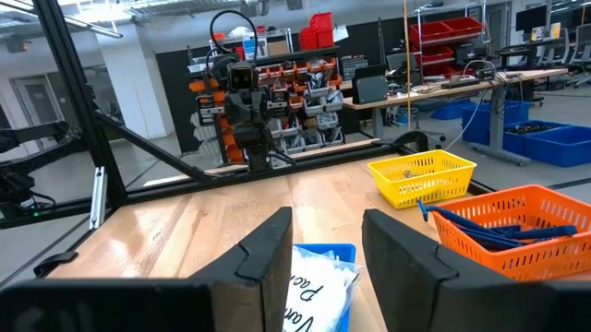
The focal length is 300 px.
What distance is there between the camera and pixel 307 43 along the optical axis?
7.516 ft

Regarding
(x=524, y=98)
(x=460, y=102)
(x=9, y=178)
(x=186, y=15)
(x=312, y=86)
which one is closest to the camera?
(x=9, y=178)

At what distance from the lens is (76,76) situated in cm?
64.1

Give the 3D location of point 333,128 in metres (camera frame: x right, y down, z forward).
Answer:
(0.292, -0.309, 2.371)

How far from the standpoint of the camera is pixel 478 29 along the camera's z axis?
15.031 ft

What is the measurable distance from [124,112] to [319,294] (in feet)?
16.947

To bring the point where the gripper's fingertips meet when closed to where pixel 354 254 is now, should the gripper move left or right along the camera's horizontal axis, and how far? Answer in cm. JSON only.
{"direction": "right", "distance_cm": 4.9}

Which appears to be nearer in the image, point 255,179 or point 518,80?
point 255,179

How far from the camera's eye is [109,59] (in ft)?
14.380

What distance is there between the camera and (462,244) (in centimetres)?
31.9

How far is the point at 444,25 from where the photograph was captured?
4575 mm

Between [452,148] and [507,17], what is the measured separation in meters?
3.083

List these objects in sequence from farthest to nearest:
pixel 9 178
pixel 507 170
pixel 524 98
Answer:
pixel 524 98 > pixel 507 170 > pixel 9 178

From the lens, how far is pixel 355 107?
2.268m

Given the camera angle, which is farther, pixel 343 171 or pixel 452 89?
pixel 452 89

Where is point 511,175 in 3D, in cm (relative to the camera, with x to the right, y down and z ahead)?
(176.3, 6.7, 243.1)

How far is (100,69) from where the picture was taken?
4.430m

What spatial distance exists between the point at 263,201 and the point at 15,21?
543.7cm

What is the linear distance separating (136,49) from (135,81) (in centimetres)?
47.1

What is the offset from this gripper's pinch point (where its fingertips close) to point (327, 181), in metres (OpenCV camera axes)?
(0.059, 0.013, 0.571)

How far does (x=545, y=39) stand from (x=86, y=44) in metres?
6.866

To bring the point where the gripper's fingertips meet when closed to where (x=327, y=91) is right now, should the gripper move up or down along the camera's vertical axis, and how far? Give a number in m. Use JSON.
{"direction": "up", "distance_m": 0.596}

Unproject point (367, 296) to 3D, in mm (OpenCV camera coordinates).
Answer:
(78, 142, 327)

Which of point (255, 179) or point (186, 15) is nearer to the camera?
point (255, 179)

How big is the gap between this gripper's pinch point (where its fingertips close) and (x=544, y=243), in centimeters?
28.3

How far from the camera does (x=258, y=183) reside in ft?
2.412

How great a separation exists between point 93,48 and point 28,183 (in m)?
4.745
